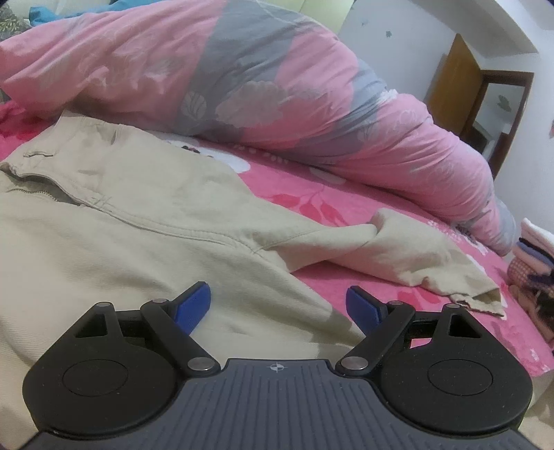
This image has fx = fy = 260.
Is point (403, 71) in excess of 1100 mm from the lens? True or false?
True.

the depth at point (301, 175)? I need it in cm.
50.8 cm.

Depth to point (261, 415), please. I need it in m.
0.047 m.

